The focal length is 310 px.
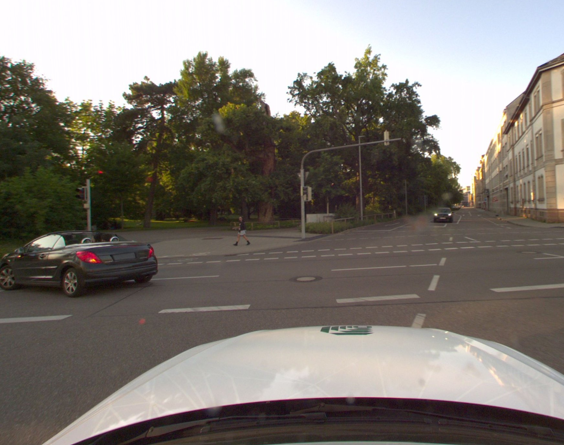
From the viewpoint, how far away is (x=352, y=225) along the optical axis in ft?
79.0

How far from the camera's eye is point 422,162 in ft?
118

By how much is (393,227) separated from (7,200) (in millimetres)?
23307

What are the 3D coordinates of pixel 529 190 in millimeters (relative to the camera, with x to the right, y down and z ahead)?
(26309, -3301, 28901)

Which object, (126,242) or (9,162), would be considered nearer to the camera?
(126,242)

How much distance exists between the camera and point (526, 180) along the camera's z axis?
30.1m

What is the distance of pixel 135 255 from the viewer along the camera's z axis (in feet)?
25.5

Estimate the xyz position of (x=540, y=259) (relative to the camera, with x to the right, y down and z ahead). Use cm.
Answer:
(740, 107, 780)

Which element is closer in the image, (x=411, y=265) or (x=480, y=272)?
(x=480, y=272)

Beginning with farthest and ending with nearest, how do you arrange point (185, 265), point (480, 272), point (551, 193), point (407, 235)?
point (551, 193)
point (407, 235)
point (185, 265)
point (480, 272)

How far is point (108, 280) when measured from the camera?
7340 mm

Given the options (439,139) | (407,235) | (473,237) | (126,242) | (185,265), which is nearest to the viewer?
(126,242)

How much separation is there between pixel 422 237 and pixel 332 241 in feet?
16.1

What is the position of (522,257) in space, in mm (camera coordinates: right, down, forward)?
(7314, 1077, 8387)

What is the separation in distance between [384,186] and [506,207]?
88.6ft

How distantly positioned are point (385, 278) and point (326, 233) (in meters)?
14.5

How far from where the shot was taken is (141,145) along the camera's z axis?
150 ft

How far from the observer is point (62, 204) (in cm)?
1969

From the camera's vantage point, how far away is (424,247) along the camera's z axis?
11979 millimetres

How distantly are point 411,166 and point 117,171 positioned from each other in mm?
31816

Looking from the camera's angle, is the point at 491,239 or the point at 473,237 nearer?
the point at 491,239

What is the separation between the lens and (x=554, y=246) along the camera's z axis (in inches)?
393

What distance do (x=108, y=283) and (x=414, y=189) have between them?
2124 inches
